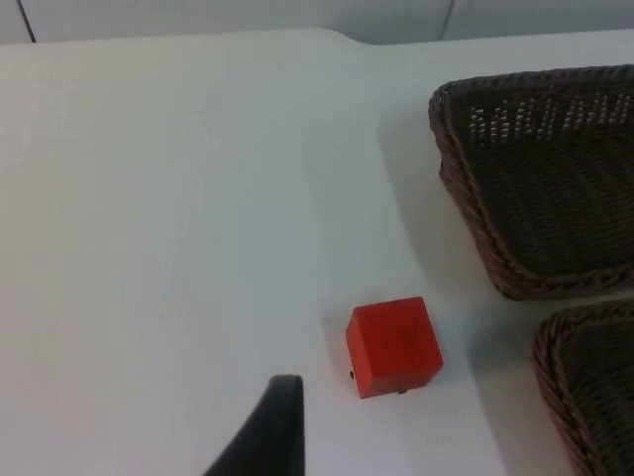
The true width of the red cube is 2.5 inches.
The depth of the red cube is 15.4 inches.
